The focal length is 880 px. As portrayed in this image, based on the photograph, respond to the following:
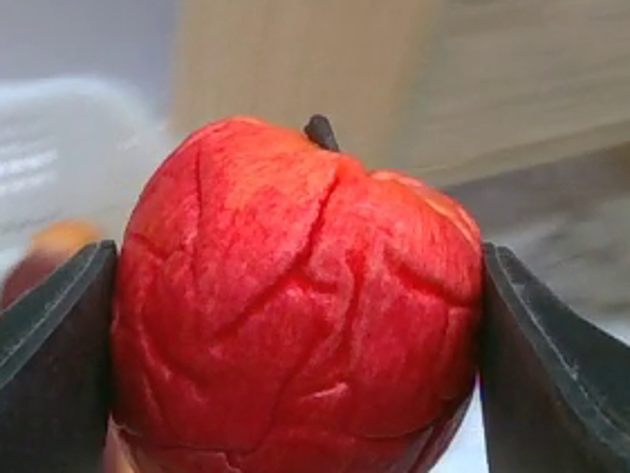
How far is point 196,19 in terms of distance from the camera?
47.2 cm

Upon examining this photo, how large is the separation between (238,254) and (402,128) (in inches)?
8.72

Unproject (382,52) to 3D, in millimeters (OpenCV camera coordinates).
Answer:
(25, -68, 320)

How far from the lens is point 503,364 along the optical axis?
9.7 centimetres

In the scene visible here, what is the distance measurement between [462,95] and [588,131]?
6.2cm

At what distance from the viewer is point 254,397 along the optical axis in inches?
4.71

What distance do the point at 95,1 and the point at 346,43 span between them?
26.5 cm

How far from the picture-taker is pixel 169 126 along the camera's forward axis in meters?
0.547

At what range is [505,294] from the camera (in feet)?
0.393

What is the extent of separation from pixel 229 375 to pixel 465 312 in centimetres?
3.4

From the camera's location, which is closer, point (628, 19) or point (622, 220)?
point (628, 19)

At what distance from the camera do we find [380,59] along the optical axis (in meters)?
0.322

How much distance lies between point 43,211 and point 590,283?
1.266 ft

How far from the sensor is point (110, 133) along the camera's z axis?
1.711 feet

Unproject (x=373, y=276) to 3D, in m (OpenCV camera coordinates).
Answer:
(0.008, 0.005, 0.119)

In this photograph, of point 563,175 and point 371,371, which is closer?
point 371,371

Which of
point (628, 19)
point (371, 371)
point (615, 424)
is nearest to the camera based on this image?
point (615, 424)

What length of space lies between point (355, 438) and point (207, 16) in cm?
37.1

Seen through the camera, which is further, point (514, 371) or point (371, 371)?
point (371, 371)

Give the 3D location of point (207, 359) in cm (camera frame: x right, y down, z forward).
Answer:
(-1.4, 1.6, 12.0)

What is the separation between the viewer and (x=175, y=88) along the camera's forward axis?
52.0cm

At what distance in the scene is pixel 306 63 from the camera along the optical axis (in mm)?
373

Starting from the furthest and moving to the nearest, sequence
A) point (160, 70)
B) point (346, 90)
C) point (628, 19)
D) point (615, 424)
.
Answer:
point (160, 70)
point (628, 19)
point (346, 90)
point (615, 424)
